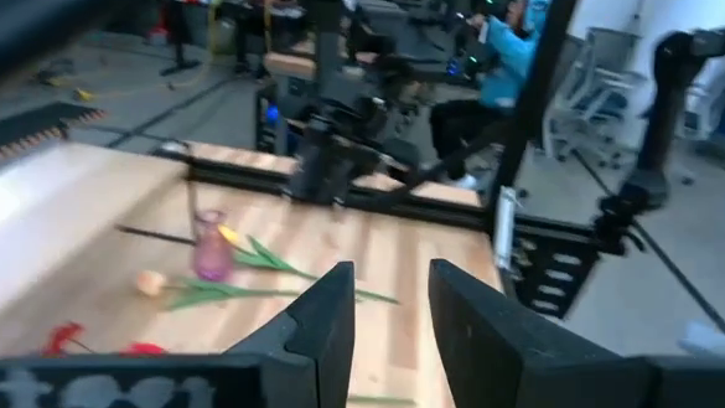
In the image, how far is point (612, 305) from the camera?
2.035 metres

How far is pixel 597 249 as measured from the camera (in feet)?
2.648

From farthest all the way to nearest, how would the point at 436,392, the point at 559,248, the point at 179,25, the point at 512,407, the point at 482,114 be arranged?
the point at 179,25
the point at 482,114
the point at 559,248
the point at 436,392
the point at 512,407

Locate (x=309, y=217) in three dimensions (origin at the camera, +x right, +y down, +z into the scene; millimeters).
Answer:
(-105, 27, 790)

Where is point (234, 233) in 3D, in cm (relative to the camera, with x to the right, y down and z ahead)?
(-22.0, 5.1, 68.9)

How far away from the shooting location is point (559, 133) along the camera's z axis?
12.317 ft

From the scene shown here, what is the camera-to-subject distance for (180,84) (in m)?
4.002

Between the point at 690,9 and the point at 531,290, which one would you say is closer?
the point at 531,290

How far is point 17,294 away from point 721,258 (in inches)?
136.07

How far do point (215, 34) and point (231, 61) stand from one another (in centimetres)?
32.8

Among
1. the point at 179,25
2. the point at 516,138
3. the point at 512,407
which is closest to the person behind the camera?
the point at 512,407

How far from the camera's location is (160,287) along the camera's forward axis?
565mm

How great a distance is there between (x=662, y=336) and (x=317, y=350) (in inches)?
94.17

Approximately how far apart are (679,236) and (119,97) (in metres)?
4.540

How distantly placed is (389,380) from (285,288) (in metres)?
0.210

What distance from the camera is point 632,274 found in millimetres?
2307

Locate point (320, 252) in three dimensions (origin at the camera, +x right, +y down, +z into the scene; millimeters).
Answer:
(-74, 84, 700)

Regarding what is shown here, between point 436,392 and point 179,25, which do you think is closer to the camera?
point 436,392

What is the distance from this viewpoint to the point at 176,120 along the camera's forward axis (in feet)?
10.571

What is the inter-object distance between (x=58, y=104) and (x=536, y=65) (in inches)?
146.40

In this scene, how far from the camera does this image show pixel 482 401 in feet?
0.234

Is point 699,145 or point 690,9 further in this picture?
point 699,145

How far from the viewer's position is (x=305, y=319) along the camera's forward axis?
0.071 metres
